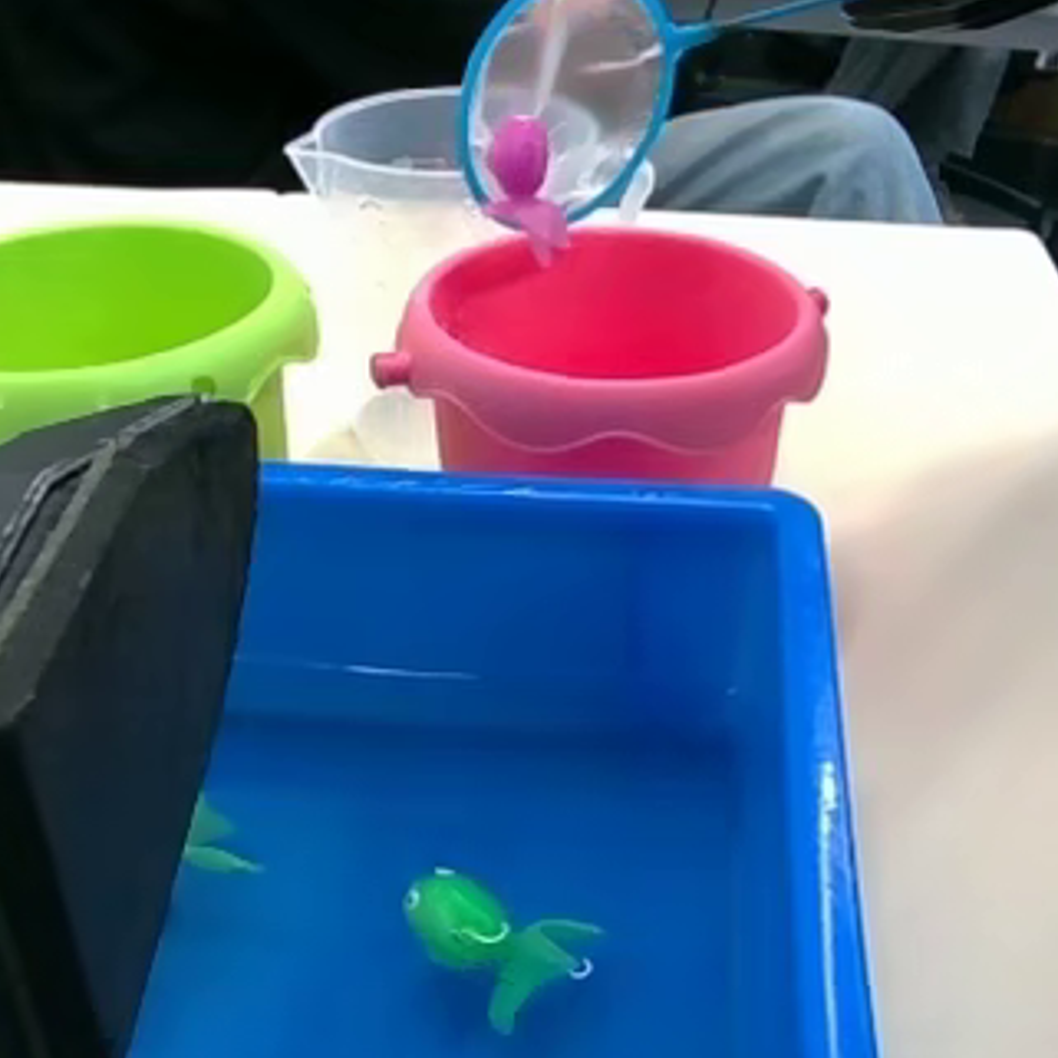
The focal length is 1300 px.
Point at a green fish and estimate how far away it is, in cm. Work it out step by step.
Position in the image: (463, 924)
Edges: (453, 871), (548, 980)
Size in the image = sqrt((548 - 453)^2 + (980 - 871)^2) = 145 px
Real size ≈ 2.8 cm
Depth = focal length * real size / size in the image = 1300 * 2.8 / 145 = 25.1 cm
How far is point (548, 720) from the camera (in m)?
0.320
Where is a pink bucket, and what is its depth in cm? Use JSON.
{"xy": [654, 354], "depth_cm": 41.4}
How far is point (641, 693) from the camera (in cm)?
31.5
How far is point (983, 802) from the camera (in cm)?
32.3
